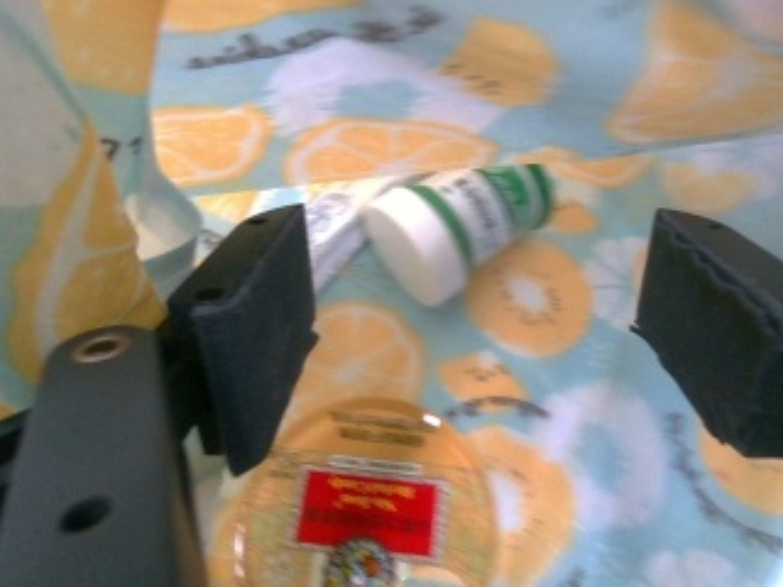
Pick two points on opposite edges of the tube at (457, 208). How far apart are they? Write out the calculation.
True size ≈ 3.3 cm
Opposite edges: (431, 176), (494, 254)
Size in pixels = √((494 − 431)² + (254 − 176)²) = 100 px
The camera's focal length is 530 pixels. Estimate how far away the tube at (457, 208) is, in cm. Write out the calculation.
Depth = focal length × true size ÷ size in pixels = 530 × 3.3 ÷ 100 = 17.5 cm
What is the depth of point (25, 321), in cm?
7.1
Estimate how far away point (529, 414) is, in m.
0.178
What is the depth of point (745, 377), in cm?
8.1
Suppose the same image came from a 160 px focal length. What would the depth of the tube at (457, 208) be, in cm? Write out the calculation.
Depth = focal length × true size ÷ size in pixels = 160 × 3.3 ÷ 100 = 5.3 cm
